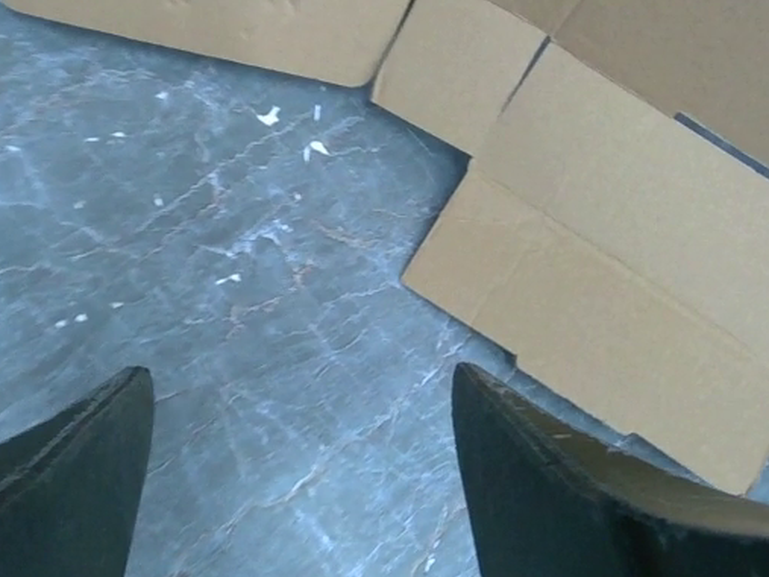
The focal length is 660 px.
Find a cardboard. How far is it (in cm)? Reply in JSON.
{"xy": [461, 50], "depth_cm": 27.8}
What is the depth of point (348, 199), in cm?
28.6
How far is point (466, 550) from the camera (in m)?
0.260
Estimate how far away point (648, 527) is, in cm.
6.3
